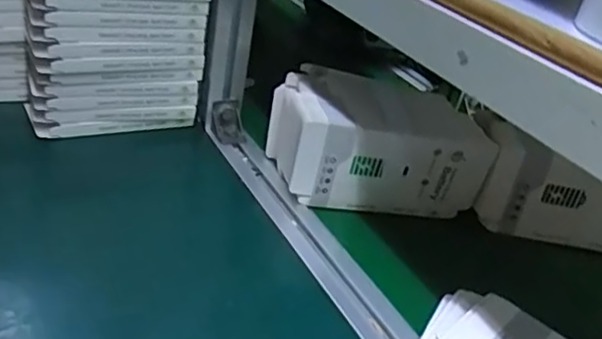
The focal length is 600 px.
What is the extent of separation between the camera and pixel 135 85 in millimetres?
574

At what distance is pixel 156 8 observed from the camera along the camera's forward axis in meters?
0.553

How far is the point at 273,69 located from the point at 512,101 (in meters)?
0.529

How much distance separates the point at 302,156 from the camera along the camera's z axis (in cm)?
51.8

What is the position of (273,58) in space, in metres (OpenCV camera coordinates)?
(-0.036, -0.149, 0.810)

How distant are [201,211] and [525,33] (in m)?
0.336

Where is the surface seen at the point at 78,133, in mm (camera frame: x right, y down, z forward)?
(-212, -34, 575)

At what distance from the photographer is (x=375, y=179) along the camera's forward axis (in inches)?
21.03

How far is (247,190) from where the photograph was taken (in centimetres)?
57.5

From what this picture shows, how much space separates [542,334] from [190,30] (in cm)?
40.4

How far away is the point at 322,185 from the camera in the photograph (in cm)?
53.3

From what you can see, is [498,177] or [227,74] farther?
[227,74]

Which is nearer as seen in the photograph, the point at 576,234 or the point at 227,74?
the point at 576,234

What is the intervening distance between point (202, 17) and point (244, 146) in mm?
135

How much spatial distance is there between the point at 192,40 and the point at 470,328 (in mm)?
362

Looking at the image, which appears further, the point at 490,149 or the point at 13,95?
the point at 13,95

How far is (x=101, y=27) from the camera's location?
1.751 feet

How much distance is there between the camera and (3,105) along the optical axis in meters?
0.601

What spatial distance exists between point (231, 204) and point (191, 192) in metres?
0.045

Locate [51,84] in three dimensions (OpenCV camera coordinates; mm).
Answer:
(-225, -77, 545)

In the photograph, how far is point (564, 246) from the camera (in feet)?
1.859
